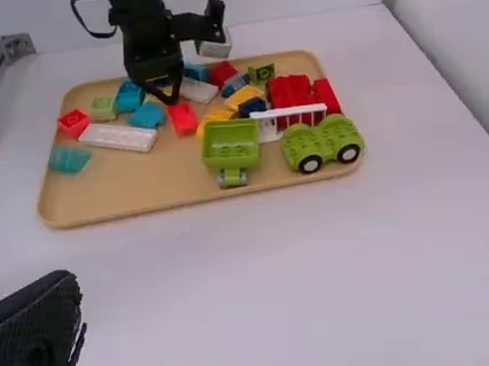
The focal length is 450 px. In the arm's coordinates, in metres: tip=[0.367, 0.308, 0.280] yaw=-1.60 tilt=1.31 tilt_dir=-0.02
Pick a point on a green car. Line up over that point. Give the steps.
Green car: pixel (308, 146)
Going straight down, the gripper lands: below the picture
Gap right in the picture ≈ 0.008 m
Gap up in the picture ≈ 0.343 m
Picture right, in the arm's axes = (cos(yaw), sin(yaw)) = (cos(-1.60), sin(-1.60)) = (-0.029, -1.000)
Picture up, in the arm's axes = (-sin(yaw), cos(yaw)) = (1.000, -0.029)
Move = gap right × picture right + gap up × picture up = 0.008 × (-0.029, -1.000) + 0.343 × (1.000, -0.029) = (0.343, -0.018) m
Target = tip + move = (0.367, 0.308) + (0.343, -0.018) = (0.710, 0.290) m
Distance to move = √(0.343² + (-0.018)²) = 0.343 m
Lined up before moving (within 0.02 m)? 0.343 ≥ 0.02, so no
